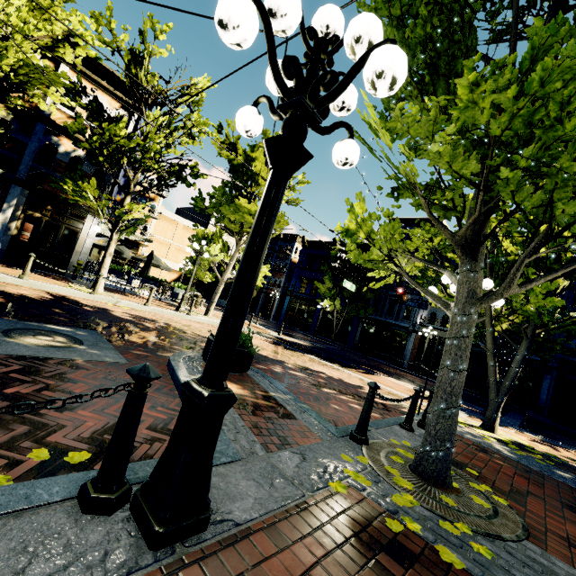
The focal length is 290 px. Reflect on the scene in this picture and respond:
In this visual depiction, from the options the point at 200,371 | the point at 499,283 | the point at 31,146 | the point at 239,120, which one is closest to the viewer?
the point at 239,120

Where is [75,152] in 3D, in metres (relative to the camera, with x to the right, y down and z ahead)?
(-9.71, -6.18, 13.13)

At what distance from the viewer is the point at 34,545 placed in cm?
143

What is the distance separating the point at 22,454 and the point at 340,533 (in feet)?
8.24

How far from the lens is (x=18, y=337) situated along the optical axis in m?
4.47

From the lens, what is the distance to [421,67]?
12.5 feet

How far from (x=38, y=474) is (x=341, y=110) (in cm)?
357

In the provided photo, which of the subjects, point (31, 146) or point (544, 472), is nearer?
point (544, 472)

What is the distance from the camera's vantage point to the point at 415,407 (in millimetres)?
5609

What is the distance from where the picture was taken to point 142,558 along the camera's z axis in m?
1.54

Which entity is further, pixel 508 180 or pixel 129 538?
pixel 508 180

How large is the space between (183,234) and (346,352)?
25833 millimetres

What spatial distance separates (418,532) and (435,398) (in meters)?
1.67

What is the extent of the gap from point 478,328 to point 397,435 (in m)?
17.2

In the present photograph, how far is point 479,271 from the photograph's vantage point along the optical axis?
3.84 metres

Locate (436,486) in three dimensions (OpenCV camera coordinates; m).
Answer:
(1.80, 2.40, 3.48)

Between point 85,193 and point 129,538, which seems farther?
point 85,193

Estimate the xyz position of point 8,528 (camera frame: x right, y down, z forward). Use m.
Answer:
(-1.43, 1.23, 1.48)

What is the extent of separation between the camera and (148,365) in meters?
1.87

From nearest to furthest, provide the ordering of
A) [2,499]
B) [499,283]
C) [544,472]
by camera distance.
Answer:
[2,499], [544,472], [499,283]

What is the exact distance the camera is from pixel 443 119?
3.47 meters

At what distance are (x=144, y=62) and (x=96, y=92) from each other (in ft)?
16.2

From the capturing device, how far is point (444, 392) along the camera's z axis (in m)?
3.71
